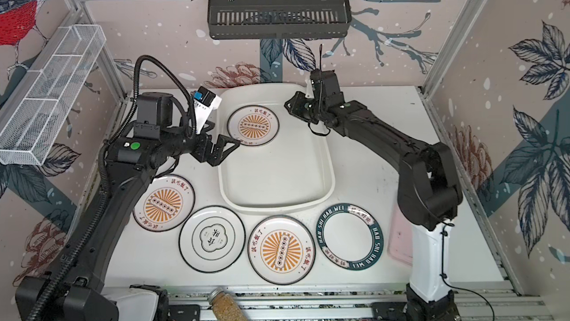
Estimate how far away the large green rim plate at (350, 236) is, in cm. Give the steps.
Physical size: about 17.9 cm
Edge pixels: (316, 236), (383, 236)
Size in pixels = 383 - 316 = 67 px
Focal length: about 320 px
Distance from the camera = focal length * physical size / size in pixels = 320 * 17.9 / 67 = 85.5 cm
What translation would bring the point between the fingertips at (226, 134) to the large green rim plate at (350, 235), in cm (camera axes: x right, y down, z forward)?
32.5, 28.2, 11.4
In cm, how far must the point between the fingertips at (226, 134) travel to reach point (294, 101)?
21.9
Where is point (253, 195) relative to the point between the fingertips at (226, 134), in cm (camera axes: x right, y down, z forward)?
6.1, 18.8, 18.5
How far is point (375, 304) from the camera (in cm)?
76.3
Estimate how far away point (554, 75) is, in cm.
70.9
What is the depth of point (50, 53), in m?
0.832
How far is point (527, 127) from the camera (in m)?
0.788
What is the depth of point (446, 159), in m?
0.552
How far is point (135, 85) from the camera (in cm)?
58.1
